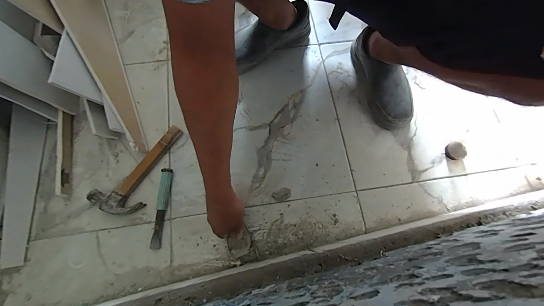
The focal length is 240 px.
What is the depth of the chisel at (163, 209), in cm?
48.7
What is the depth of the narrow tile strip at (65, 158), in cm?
50.8
